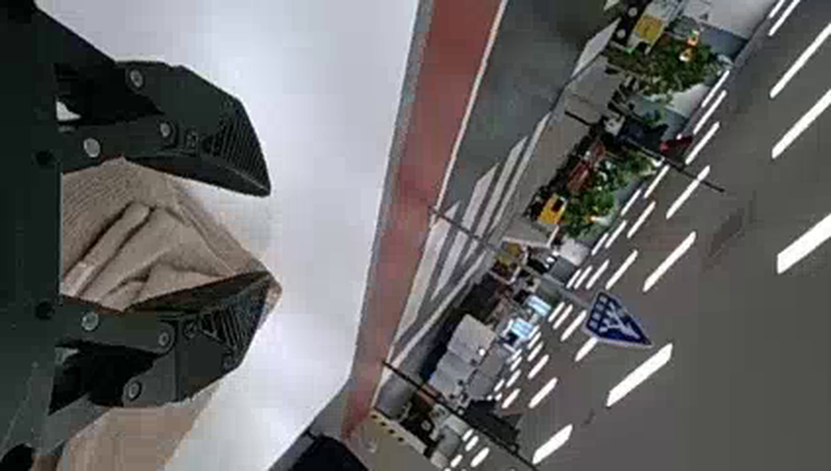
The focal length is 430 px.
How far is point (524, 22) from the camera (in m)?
3.251
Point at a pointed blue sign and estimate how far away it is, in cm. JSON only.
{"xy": [618, 322], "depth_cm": 316.9}
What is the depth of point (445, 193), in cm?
390.8
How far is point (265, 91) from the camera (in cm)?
31.5
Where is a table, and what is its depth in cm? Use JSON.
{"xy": [324, 148], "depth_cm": 41.3}
